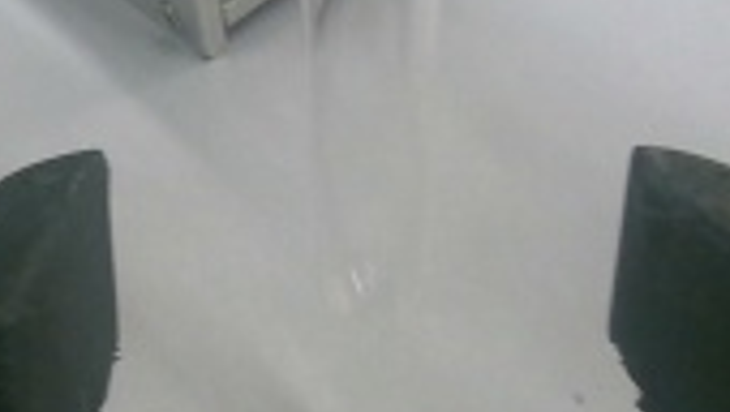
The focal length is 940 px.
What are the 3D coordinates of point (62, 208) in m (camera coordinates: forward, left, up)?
(0.089, 0.029, 0.000)

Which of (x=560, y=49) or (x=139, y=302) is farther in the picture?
(x=560, y=49)

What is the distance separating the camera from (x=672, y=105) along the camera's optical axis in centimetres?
22.4

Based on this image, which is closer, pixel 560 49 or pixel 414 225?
pixel 414 225

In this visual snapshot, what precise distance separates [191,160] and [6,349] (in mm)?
145

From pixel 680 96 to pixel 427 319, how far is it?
86 millimetres

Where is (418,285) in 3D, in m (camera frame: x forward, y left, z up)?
(0.194, -0.011, -0.016)

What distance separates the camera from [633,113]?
0.222 meters

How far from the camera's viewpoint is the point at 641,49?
235 mm

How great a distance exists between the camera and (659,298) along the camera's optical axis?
0.096 m

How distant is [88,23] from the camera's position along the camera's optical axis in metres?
0.243

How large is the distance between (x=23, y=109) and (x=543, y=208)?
0.126m

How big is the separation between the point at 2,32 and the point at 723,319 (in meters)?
0.208

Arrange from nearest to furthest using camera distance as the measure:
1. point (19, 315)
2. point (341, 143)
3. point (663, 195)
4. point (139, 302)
point (19, 315)
point (663, 195)
point (139, 302)
point (341, 143)

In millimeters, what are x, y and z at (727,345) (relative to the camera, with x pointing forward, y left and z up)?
(86, -32, -13)

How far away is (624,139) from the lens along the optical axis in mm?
217

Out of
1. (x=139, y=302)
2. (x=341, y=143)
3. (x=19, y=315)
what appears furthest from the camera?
(x=341, y=143)

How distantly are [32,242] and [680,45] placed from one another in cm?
19.1

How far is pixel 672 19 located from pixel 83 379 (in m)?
0.194

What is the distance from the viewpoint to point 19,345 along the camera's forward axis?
0.073 meters

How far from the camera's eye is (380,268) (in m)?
0.196

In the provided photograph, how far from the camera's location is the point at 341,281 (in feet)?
0.638
